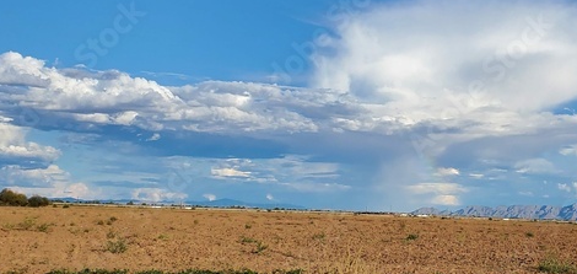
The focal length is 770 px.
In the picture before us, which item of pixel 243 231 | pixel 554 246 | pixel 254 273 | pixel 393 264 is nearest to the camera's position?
pixel 254 273

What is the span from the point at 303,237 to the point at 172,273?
2178cm

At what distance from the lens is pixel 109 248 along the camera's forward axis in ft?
103

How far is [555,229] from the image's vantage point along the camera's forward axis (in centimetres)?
7492

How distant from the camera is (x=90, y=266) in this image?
998 inches

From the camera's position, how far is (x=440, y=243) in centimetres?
4163

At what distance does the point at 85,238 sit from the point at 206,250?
8.02 m

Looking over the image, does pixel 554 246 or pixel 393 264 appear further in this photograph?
pixel 554 246

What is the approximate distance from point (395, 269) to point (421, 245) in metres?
15.0

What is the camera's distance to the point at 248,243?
37.6m

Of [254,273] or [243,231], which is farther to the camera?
[243,231]

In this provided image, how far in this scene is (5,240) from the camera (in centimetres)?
3660

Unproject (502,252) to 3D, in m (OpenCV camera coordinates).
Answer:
(10.35, 5.60, 36.02)

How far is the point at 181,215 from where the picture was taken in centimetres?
7804

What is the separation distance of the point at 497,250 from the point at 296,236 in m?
12.5

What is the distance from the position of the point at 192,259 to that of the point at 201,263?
1.53m

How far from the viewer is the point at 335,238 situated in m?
43.0

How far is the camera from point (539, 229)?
72872 millimetres

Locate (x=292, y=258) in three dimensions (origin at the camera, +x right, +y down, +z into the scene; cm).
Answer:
(20, 472, 2987)

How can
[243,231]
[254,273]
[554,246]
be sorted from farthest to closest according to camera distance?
[243,231], [554,246], [254,273]

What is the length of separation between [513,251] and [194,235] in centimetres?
1814

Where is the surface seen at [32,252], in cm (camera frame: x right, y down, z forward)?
(-950, 438, 3039)
